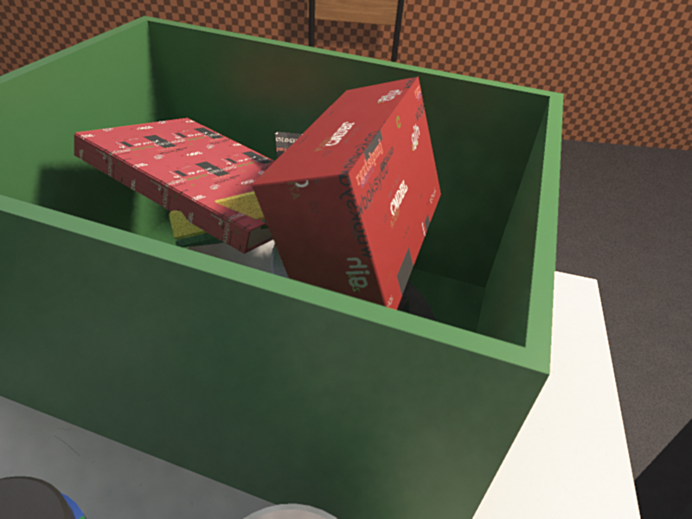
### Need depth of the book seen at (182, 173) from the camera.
~390mm

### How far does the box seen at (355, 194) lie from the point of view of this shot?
~260mm

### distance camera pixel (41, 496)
~232mm

